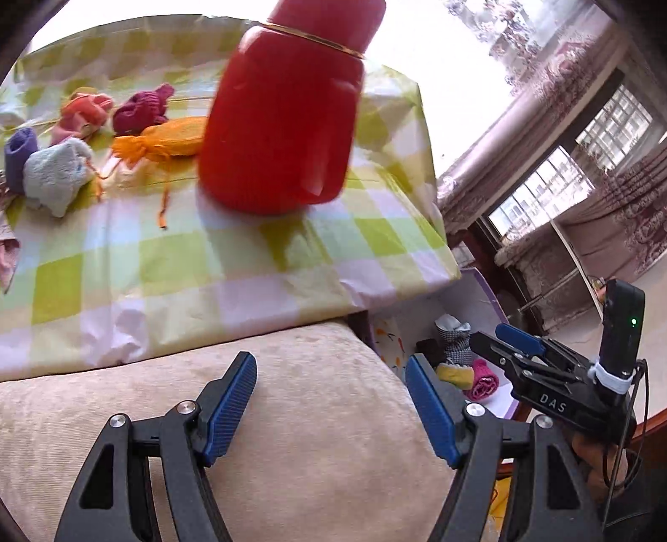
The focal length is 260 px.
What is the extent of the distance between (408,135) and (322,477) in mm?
449

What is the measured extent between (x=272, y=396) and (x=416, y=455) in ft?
0.298

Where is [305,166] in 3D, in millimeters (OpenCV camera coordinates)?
(-22, -84, 196)

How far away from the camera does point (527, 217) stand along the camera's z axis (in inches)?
65.64

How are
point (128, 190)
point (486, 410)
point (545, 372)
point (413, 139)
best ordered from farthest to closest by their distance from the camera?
point (413, 139) → point (128, 190) → point (545, 372) → point (486, 410)

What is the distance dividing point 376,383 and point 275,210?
17.8 cm

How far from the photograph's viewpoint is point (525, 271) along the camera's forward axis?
172.7cm

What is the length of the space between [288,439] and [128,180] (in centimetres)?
27.5

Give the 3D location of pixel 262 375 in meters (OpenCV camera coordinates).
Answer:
(-0.039, 0.057, 0.131)

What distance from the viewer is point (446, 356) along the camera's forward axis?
0.411m

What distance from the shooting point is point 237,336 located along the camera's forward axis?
16.9 centimetres

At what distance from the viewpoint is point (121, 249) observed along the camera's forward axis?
0.521 ft

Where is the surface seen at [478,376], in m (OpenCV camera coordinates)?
(0.253, 0.179, 0.374)

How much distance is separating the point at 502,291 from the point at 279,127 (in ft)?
6.769

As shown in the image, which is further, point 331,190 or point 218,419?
point 331,190

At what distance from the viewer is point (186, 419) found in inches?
2.40

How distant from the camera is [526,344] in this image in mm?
200

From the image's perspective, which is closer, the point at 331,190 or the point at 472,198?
the point at 331,190

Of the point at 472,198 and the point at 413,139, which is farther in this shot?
the point at 472,198

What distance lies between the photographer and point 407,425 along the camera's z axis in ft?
0.439

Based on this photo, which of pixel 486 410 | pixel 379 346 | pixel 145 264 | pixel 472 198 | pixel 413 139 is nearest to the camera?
pixel 486 410

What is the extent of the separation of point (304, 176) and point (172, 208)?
12.6 cm

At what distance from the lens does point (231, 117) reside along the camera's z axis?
16.4 cm
